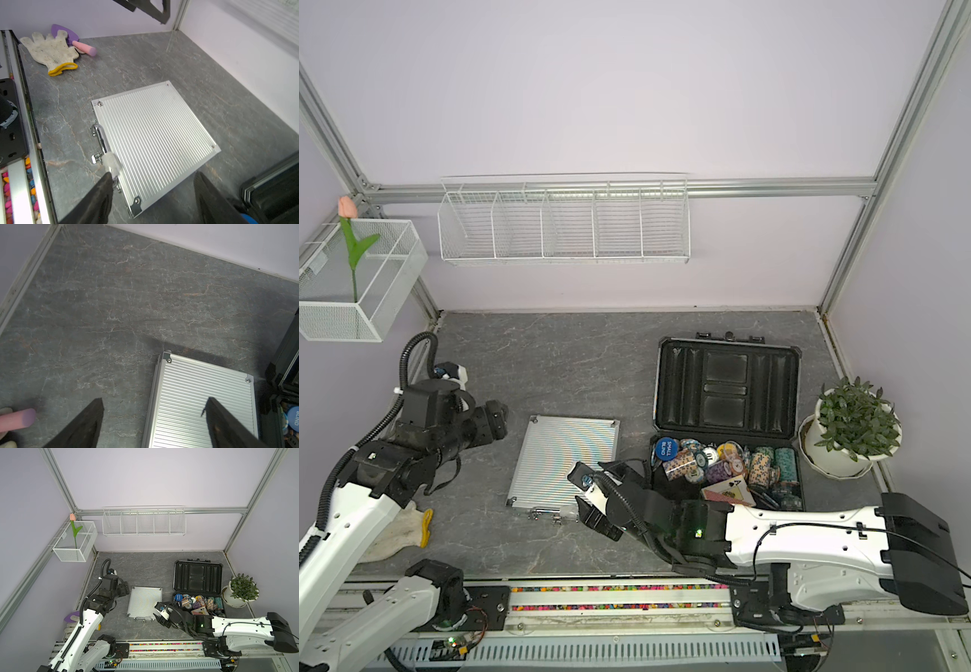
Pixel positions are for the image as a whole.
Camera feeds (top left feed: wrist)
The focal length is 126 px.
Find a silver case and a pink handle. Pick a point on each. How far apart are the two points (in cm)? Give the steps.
Silver case: pixel (152, 135), depth ≈ 31.2 cm
Pink handle: pixel (81, 46), depth ≈ 39.2 cm
Gap in the image plane ≈ 33.2 cm
Depth gap = 39.2 − 31.2 = 8.0 cm
Distance = √(gap in the image plane² + depth gap²) = √(33.2² + 8.0²) = 34.2 cm
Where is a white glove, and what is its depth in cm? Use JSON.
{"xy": [50, 50], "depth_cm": 37.4}
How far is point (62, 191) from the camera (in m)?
0.214
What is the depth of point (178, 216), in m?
0.236
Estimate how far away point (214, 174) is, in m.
0.300
